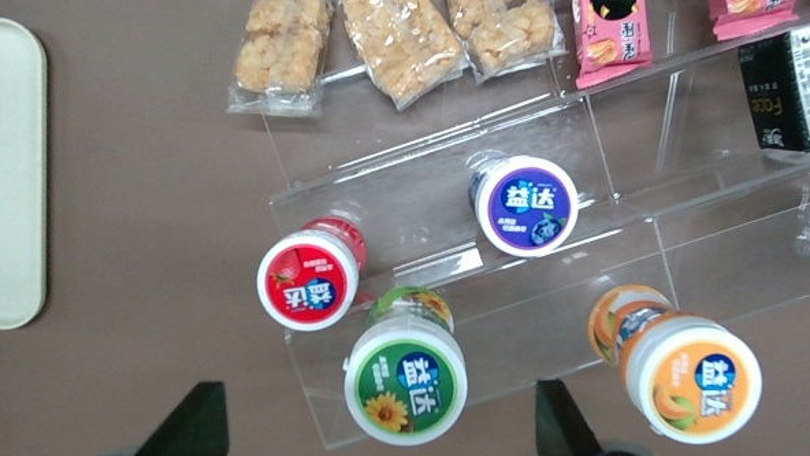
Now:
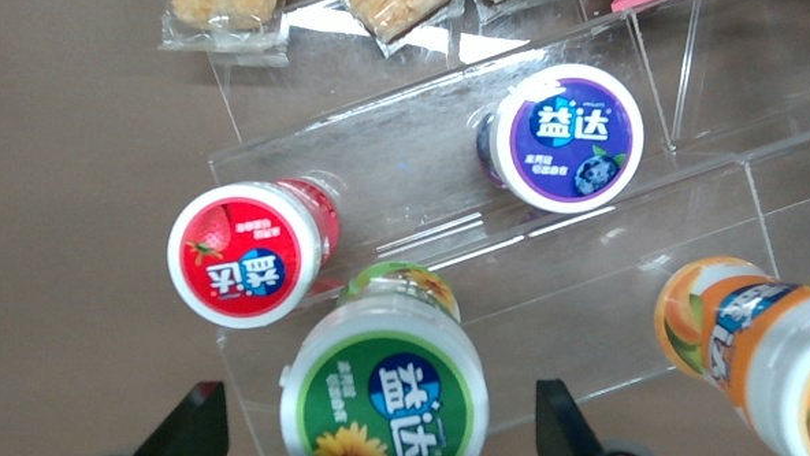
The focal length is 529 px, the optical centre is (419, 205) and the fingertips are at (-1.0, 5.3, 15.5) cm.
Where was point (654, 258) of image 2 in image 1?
[590, 282]
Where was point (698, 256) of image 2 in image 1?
[620, 281]
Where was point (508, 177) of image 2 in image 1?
[486, 233]
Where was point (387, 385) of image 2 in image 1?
[407, 370]
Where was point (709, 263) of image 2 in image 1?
[624, 290]
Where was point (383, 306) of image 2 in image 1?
[403, 323]
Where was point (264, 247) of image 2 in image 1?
[322, 277]
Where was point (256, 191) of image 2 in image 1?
[316, 239]
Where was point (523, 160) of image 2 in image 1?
[496, 222]
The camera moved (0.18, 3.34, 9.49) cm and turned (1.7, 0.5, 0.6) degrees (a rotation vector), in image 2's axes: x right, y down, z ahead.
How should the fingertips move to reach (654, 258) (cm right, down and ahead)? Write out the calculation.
Match in image 1: (590, 282)
Lens distortion: small
With the camera's turn undone = (590, 282) rotated by (-1.7, -0.5, -0.6) degrees = (587, 296)
Parallax in x = 587 - 654 = -67 px
Pixels from centre = 587 - 419 = 168 px
Depth = (focal length * move right - pixels from centre * move ahead) / parallax = (529 * 0.18 - 168 * 9.49) / (-67) = (95.22 - 1594.32) / (-67) = -1499.1 / (-67) = 22.4 cm
Right of the camera = (x - centre x) * depth / focal length = (654 - 419) * 22.4 / 529 = 10.0 cm
Down from the camera = (y - centre y) * depth / focal length = (258 - 205) * 22.4 / 529 = 2.2 cm
Offset = (right, down, depth) - fingertips = (10.0, 2.2, 22.4) - (-1.0, 5.3, 15.5) = (11.0, -3.1, 6.9) cm
Would the fingertips close on that exact spot? no
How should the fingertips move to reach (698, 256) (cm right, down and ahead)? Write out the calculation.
Match in image 1: (620, 281)
Lens distortion: small
With the camera's turn undone = (620, 281) rotated by (-1.7, -0.5, -0.6) degrees = (617, 295)
Parallax in x = 617 - 698 = -81 px
Pixels from centre = 617 - 419 = 198 px
Depth = (focal length * move right - pixels from centre * move ahead) / parallax = (529 * 0.18 - 198 * 9.49) / (-81) = (95.22 - 1879.02) / (-81) = -1783.8 / (-81) = 22.0 cm
Right of the camera = (x - centre x) * depth / focal length = (698 - 419) * 22.0 / 529 = 11.6 cm
Down from the camera = (y - centre y) * depth / focal length = (256 - 205) * 22.0 / 529 = 2.1 cm
Offset = (right, down, depth) - fingertips = (11.6, 2.1, 22.0) - (-1.0, 5.3, 15.5) = (12.6, -3.2, 6.5) cm
Would the fingertips close on that exact spot? no
